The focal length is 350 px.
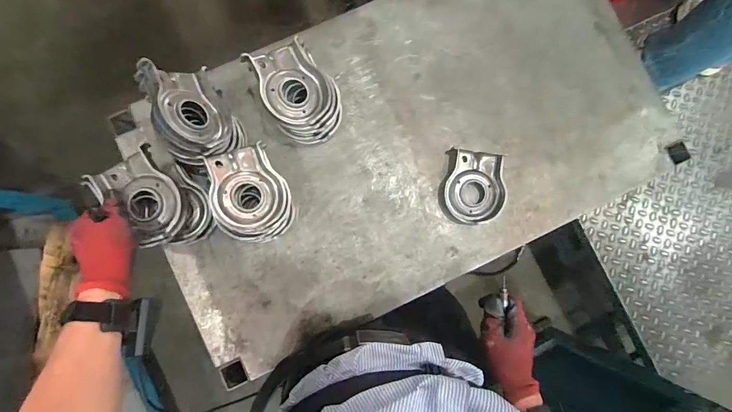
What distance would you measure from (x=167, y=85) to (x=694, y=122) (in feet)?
4.76

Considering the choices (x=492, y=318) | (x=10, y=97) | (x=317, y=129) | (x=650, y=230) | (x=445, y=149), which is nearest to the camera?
(x=492, y=318)

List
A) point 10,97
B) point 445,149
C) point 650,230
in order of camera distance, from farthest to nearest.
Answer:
point 10,97 > point 650,230 > point 445,149

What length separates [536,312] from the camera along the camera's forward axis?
1.31 metres

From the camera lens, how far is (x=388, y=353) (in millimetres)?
425

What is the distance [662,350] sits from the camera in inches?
40.19

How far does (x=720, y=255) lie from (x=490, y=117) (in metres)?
1.01

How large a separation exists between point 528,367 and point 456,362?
0.387 feet

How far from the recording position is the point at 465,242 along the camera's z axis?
0.60 meters

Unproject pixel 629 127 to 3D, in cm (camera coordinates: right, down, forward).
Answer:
(47.3, -14.0, 62.5)

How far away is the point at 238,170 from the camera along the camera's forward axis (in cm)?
51.3

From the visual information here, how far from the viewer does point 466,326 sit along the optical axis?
78.7 cm

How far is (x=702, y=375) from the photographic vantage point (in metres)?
0.98

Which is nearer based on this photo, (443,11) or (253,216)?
(253,216)

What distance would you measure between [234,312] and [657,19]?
1496 millimetres

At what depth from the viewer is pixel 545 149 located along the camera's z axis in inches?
24.91

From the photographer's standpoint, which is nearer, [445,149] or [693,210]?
[445,149]

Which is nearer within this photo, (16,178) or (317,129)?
(317,129)

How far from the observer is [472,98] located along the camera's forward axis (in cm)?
61.3

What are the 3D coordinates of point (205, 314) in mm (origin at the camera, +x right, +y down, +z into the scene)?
(-263, 177, 569)

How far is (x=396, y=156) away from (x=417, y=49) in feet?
0.67

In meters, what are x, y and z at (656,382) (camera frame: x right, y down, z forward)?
(0.685, 0.416, 0.820)

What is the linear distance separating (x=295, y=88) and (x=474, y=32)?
34.5 centimetres
